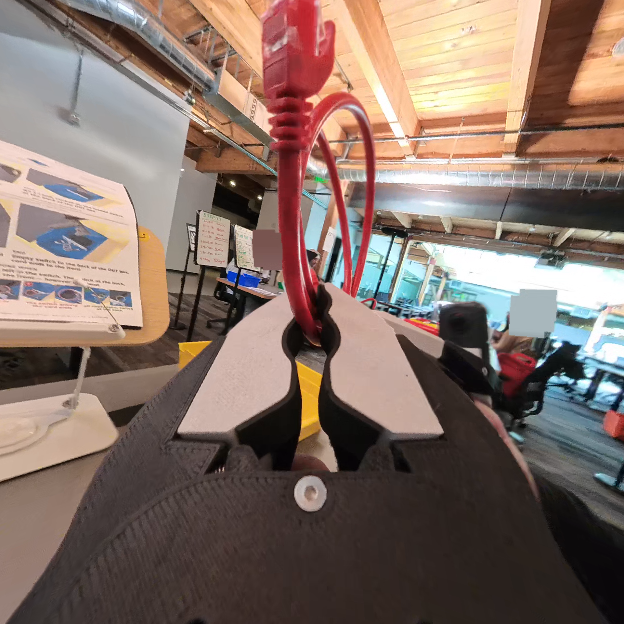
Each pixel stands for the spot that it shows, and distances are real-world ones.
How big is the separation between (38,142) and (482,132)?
4936mm

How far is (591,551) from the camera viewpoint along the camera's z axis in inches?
8.54

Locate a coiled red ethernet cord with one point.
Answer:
(292, 219)

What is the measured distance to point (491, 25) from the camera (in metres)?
2.256

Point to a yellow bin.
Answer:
(305,398)

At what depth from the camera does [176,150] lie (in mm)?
4196

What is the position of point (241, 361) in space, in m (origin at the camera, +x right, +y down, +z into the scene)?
(-0.022, 0.016, 0.083)

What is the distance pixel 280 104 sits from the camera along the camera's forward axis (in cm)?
7.6

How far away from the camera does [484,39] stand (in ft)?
7.837

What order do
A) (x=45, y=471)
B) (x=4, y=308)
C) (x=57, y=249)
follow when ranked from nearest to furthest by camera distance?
(x=4, y=308) < (x=45, y=471) < (x=57, y=249)

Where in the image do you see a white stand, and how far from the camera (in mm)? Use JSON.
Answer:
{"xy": [55, 426], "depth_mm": 387}

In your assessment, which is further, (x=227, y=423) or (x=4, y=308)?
(x=4, y=308)

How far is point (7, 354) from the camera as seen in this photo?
5.588ft

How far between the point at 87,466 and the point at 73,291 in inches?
9.23

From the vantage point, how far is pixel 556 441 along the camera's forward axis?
9.131 feet

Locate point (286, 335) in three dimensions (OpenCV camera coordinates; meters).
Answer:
(-0.009, 0.009, 0.094)

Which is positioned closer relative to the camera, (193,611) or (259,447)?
(193,611)

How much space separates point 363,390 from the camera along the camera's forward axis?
73 mm

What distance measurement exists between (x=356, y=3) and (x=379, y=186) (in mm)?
2623

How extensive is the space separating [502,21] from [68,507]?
378.1 centimetres
